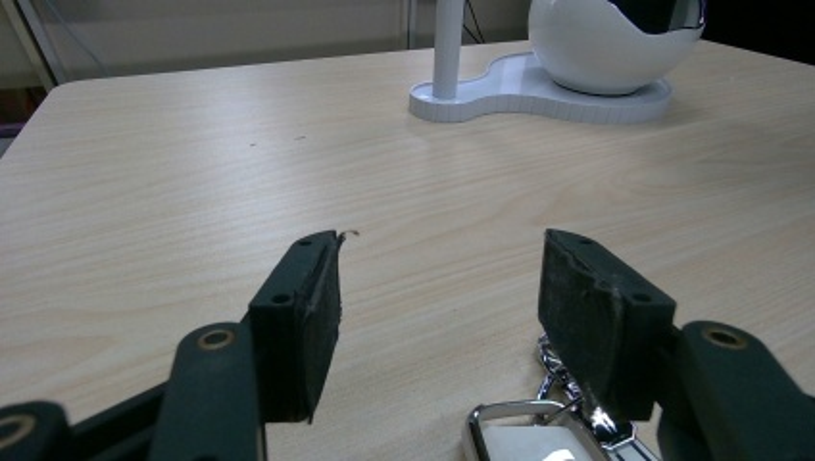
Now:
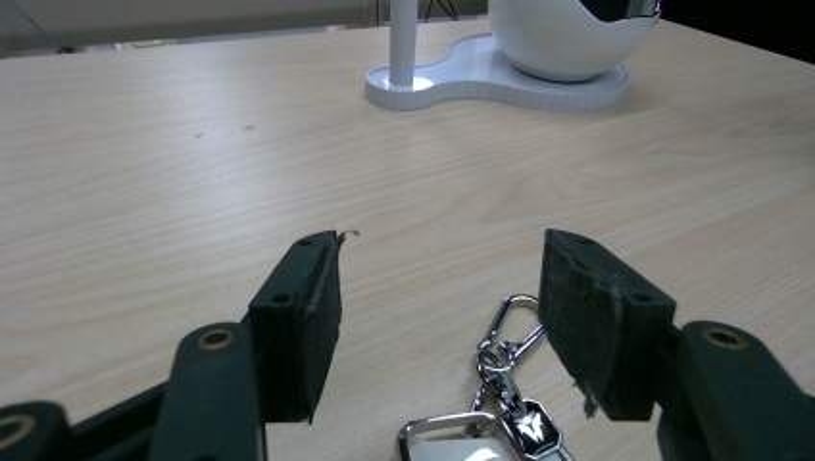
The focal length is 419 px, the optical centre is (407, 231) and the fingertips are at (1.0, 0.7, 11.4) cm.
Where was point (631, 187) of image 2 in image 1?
[682, 194]
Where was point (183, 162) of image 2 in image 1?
[239, 168]
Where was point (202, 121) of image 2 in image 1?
[256, 132]
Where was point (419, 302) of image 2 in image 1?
[475, 298]
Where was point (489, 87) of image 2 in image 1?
[530, 100]
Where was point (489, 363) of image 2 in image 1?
[552, 356]
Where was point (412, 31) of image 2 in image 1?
[457, 46]
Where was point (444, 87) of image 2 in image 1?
[487, 100]
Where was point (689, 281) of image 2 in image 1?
[753, 286]
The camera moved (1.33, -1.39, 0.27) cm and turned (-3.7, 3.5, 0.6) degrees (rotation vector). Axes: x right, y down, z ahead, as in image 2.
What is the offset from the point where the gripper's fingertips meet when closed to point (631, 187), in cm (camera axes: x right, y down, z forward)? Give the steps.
Same point in image 1: (682, 194)
Lens distortion: small
Without the rotation = (682, 194) rotated by (3.7, -3.5, -0.6) degrees = (648, 166)
Parallax in y = 166 - 187 = -21 px
Pixels from centre = 166 - 231 = -65 px
Depth = (focal length * move down - pixels from centre * move ahead) / parallax = (419 * (-1.39) - (-65) * 0.27) / (-21) = (-582.41 - (-17.55)) / (-21) = -564.86 / (-21) = 26.9 cm
Right of the camera = (x - centre x) * depth / focal length = (631 - 407) * 26.9 / 419 = 14.4 cm
Down from the camera = (y - centre y) * depth / focal length = (187 - 231) * 26.9 / 419 = -2.8 cm
From the fingertips = (right, down, depth) - fingertips = (14.4, -2.8, 26.9) - (1.0, 0.7, 11.4) = (13.4, -3.5, 15.5) cm
Is that point where the fingertips would close? no
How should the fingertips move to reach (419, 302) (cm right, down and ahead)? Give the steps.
Same point in image 1: (475, 298)
Lens distortion: small
Without the rotation = (475, 298) rotated by (3.7, -3.5, -0.6) degrees = (449, 269)
Parallax in y = 269 - 302 = -33 px
Pixels from centre = 269 - 231 = 38 px
Depth = (focal length * move down - pixels from centre * move ahead) / parallax = (419 * (-1.39) - 38 * 0.27) / (-33) = (-582.41 - 10.26) / (-33) = -592.67 / (-33) = 18.0 cm
Right of the camera = (x - centre x) * depth / focal length = (419 - 407) * 18.0 / 419 = 0.5 cm
Down from the camera = (y - centre y) * depth / focal length = (302 - 231) * 18.0 / 419 = 3.1 cm
From the fingertips = (right, down, depth) - fingertips = (0.5, 3.1, 18.0) - (1.0, 0.7, 11.4) = (-0.5, 2.4, 6.6) cm
Is that point where the fingertips would close? no
